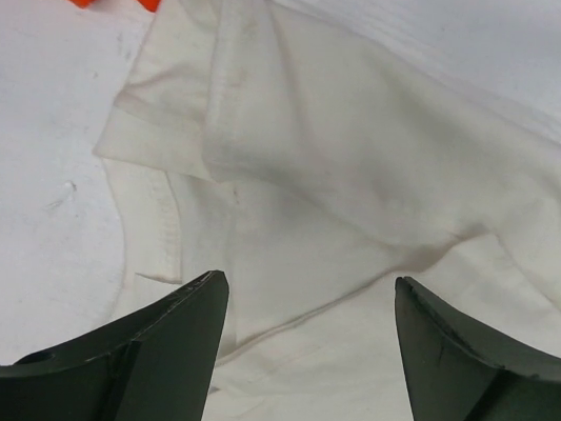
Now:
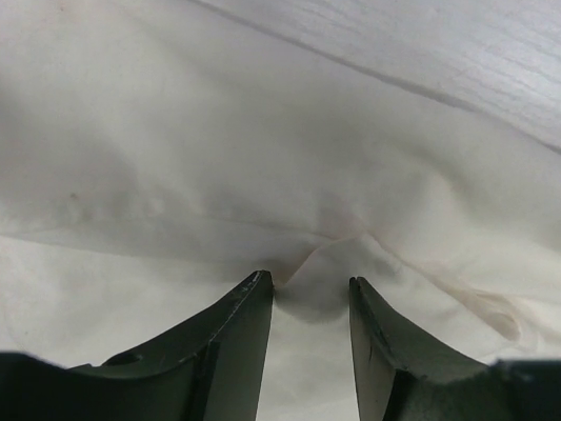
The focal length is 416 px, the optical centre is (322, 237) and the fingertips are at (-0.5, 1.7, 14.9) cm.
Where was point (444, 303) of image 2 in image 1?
[541, 303]
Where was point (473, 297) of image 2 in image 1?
out of view
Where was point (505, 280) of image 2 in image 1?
out of view
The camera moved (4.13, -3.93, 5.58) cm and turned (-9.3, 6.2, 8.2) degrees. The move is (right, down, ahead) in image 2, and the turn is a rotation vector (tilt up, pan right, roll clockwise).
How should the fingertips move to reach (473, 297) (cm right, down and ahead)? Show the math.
Same point in image 1: out of view, so can't triangulate
Estimated depth ≈ 17.5 cm
Right of the camera = (x − centre x) × depth / focal length = (473 − 322) × 17.5 / 416 = 6.4 cm
Down from the camera = (y − centre y) × depth / focal length = (297 − 237) × 17.5 / 416 = 2.5 cm
Offset = (right, down, depth) − fingertips = (6.4, 2.5, 17.5) − (-0.5, 1.7, 14.9) = (6.9, 0.8, 2.6) cm
Between the fingers? no
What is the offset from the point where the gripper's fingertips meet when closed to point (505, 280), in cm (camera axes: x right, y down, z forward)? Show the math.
Same point in image 1: out of view, so can't triangulate
Estimated depth ≈ 17.3 cm
Right of the camera = (x − centre x) × depth / focal length = (505 − 322) × 17.3 / 416 = 7.6 cm
Down from the camera = (y − centre y) × depth / focal length = (280 − 237) × 17.3 / 416 = 1.8 cm
Offset = (right, down, depth) − fingertips = (7.6, 1.8, 17.3) − (-0.5, 1.7, 14.9) = (8.1, 0.1, 2.4) cm
Between the fingers? no
